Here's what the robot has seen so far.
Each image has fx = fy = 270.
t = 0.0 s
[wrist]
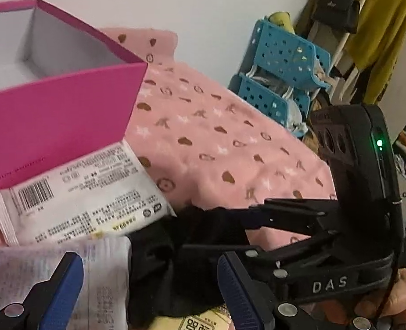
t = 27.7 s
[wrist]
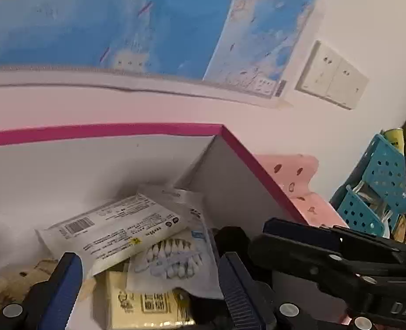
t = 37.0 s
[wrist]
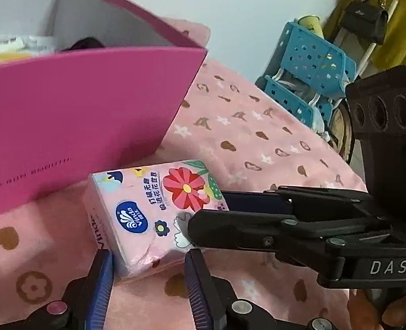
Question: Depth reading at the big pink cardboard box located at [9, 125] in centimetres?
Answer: 10.0 centimeters

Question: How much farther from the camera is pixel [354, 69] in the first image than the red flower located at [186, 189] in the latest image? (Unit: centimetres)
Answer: 81.4 centimeters

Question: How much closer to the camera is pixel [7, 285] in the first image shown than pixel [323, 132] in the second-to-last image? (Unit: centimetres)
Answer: 42.6 centimeters

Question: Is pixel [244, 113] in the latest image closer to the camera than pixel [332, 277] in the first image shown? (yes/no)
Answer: No

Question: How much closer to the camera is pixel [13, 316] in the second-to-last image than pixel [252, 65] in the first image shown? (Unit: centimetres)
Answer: 87.4 centimeters

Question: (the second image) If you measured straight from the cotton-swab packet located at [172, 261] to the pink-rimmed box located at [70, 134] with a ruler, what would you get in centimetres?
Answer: 13.9 centimeters

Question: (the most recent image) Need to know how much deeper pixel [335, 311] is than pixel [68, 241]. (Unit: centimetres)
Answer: 4.8 centimeters

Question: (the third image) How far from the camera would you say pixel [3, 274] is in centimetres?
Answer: 11.1 centimeters

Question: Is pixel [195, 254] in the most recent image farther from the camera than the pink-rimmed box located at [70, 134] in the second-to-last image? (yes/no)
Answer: No

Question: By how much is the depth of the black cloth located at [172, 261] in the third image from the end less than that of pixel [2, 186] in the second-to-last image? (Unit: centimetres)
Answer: 3.7 centimeters

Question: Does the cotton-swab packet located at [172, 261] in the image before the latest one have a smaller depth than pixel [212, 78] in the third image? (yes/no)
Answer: Yes

